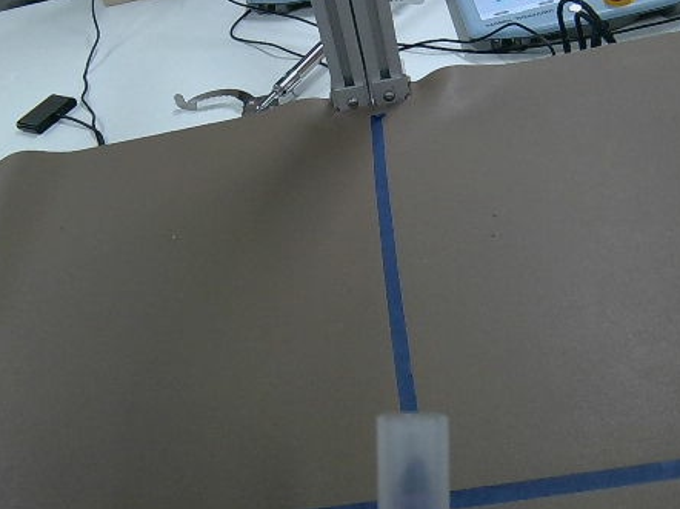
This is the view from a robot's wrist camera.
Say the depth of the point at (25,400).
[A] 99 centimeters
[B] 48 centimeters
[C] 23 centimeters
[B]

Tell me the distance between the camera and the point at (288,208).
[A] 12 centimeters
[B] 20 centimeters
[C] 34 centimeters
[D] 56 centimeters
[D]

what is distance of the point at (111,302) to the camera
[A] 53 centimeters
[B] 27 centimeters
[A]

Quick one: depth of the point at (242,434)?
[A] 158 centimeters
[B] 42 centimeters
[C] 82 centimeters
[B]

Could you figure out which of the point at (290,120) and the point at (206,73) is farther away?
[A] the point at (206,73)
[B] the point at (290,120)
[A]

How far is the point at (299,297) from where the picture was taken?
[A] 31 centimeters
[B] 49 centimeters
[B]

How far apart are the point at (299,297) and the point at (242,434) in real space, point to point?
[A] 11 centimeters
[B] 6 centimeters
[A]

